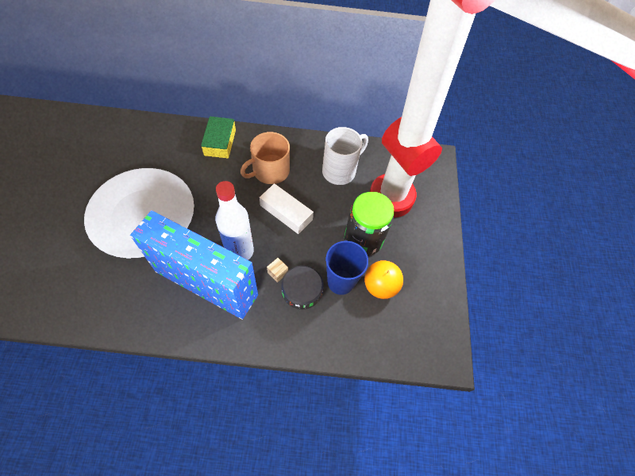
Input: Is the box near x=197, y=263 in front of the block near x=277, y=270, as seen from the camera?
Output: Yes.
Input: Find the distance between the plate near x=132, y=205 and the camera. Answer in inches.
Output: 36.7 in from the camera.
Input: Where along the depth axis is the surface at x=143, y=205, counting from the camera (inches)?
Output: 36.8 in.
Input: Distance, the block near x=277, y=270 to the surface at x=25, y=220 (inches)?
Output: My estimate is 22.2 in.
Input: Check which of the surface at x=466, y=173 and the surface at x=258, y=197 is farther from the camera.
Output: The surface at x=466, y=173 is further.
